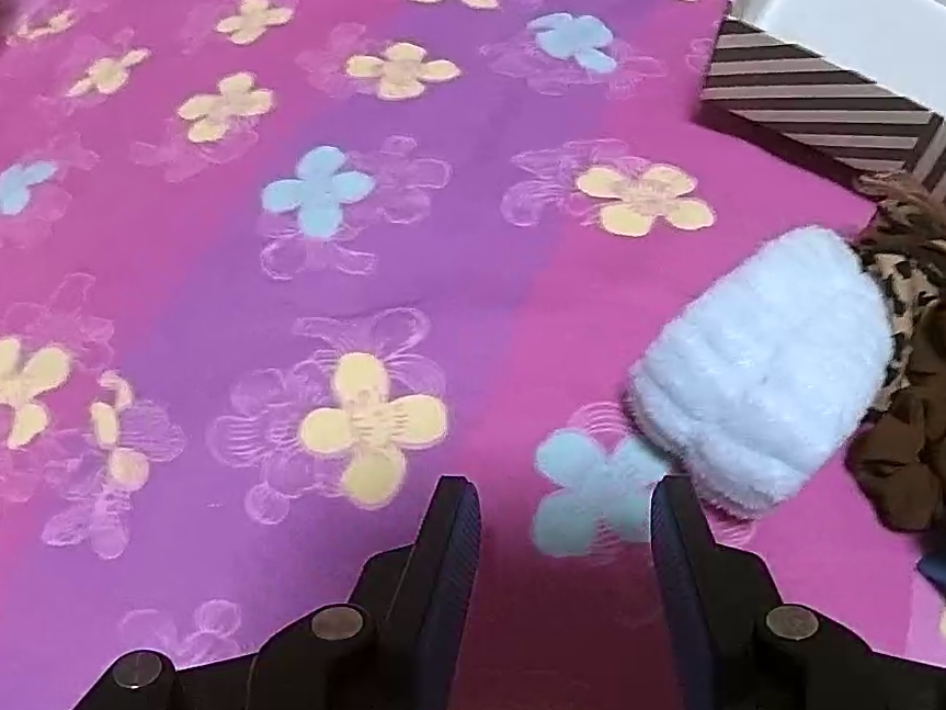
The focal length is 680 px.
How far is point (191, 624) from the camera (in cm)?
13.5
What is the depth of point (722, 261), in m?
0.210
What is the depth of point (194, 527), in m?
0.149
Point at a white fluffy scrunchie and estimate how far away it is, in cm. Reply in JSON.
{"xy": [764, 374], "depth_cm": 14.4}
